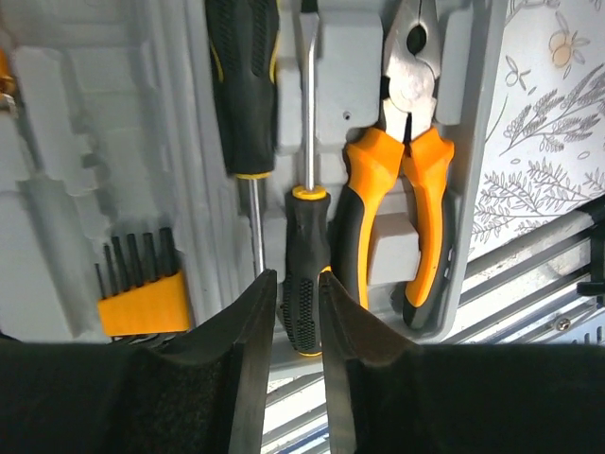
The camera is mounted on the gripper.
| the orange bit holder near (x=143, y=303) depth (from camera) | 159 millimeters |
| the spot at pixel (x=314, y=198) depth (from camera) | 153 millimeters |
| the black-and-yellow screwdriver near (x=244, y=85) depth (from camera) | 127 millimeters |
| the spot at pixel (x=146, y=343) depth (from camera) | 172 millimeters |
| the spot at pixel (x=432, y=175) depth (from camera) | 160 millimeters |
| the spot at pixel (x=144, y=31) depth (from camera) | 121 millimeters |
